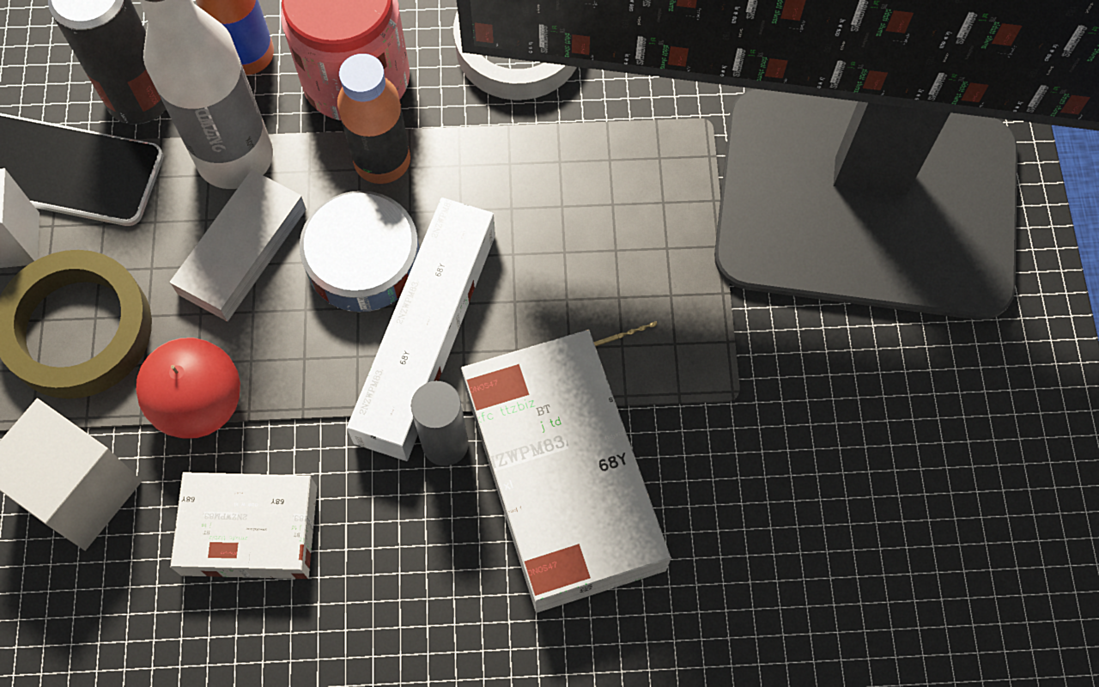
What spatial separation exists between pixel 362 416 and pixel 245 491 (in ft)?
0.306

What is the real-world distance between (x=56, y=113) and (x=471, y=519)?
464mm

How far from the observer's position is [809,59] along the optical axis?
834mm

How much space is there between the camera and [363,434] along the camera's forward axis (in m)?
0.898

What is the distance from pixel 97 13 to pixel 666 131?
42.2 centimetres

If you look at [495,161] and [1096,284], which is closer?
[495,161]

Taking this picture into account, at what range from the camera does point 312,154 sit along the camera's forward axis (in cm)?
101.8

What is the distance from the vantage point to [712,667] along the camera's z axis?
0.879m

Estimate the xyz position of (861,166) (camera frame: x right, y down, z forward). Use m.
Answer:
(0.227, -0.129, 0.964)

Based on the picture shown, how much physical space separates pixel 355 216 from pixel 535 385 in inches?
7.31

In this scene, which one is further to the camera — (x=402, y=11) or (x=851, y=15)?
(x=402, y=11)

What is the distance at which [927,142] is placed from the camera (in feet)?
3.024

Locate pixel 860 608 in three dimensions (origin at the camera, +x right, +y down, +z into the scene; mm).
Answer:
(210, 179, 894)

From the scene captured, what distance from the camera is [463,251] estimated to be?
947 mm

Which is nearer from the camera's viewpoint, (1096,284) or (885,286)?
(885,286)

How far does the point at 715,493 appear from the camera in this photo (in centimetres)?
92.3

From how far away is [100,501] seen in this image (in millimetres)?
885
